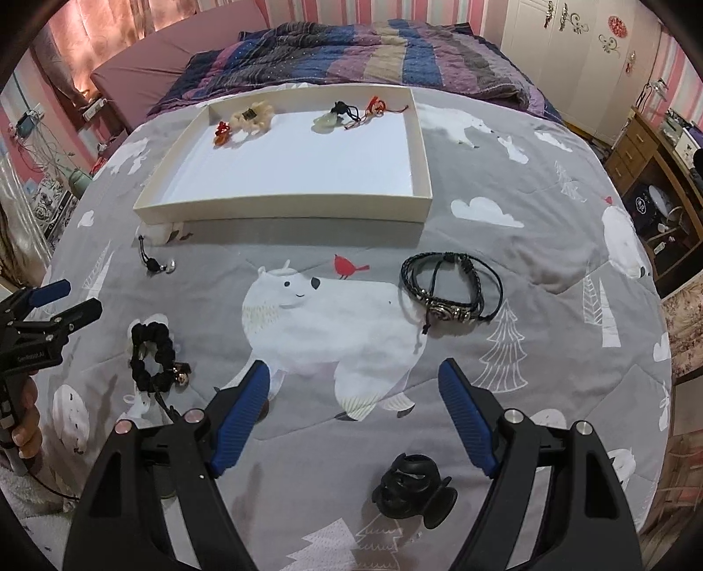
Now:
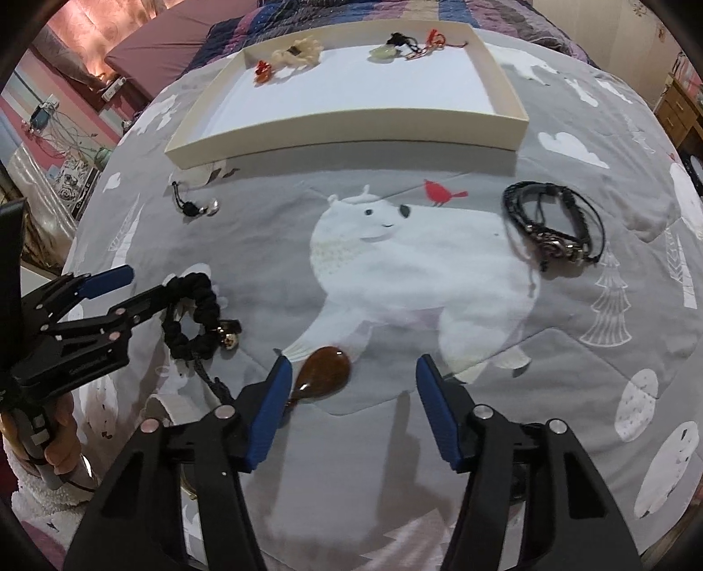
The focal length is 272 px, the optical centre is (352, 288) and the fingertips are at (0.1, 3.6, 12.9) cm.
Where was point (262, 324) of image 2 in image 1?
[206, 367]
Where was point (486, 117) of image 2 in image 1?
[392, 198]
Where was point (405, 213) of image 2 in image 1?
[315, 285]
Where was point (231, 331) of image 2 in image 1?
[183, 371]
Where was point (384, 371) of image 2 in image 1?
[293, 408]
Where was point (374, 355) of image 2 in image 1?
[285, 396]
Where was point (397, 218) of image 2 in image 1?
[308, 289]
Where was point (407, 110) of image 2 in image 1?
[326, 195]
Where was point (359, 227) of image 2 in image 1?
[279, 296]
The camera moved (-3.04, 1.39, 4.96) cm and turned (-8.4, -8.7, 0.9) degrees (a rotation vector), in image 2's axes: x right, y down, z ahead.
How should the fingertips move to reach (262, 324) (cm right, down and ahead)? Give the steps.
Match in image 1: (206, 367)
Lens distortion: too large to triangulate
Estimated depth ≈ 16.4 cm
Right of the camera ≈ -5.6 cm
Down from the camera ≈ 2.3 cm
From the fingertips = (right, down, depth) - fingertips = (-5.6, 2.3, 16.4) - (0.1, 3.6, 12.9) = (-5.7, -1.3, 3.5) cm
Would the fingertips close on that exact spot? no
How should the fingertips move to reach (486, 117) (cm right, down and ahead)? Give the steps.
Match in image 1: (392, 198)
Lens distortion: too large to triangulate
Estimated depth ≈ 14.3 cm
Right of the camera ≈ 9.3 cm
Down from the camera ≈ -11.8 cm
From the fingertips = (right, down, depth) - fingertips = (9.3, -11.8, 14.3) - (0.1, 3.6, 12.9) = (9.2, -15.4, 1.4) cm
Would the fingertips close on that exact spot? no
